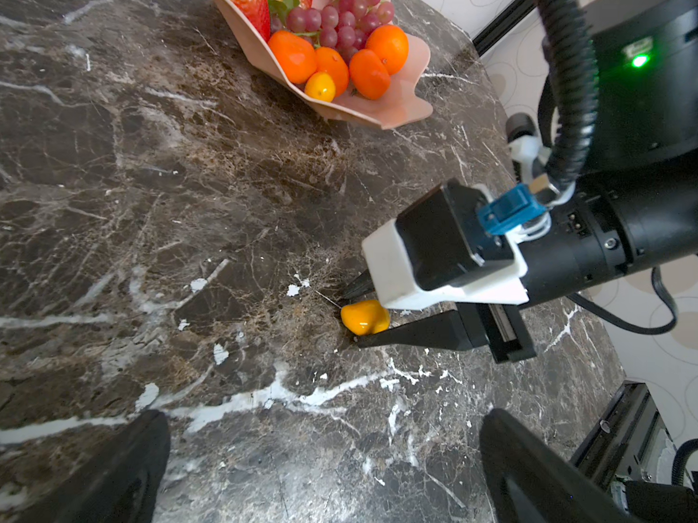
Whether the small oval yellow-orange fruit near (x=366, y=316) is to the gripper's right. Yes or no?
yes
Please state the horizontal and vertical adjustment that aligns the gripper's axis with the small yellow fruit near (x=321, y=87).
right: 0.003 metres / up: 0.078 metres
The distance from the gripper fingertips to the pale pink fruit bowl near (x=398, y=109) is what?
0.279 metres
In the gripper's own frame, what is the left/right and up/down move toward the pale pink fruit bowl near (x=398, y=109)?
right: 0.075 metres / up: 0.059 metres
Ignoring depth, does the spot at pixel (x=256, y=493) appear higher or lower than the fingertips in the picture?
lower
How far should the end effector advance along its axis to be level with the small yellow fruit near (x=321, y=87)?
0.226 metres
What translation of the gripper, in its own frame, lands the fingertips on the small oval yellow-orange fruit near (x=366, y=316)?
right: 0.033 metres / down: 0.057 metres / forward: 0.122 metres
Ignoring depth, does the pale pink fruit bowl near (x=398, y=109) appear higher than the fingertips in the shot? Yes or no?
yes
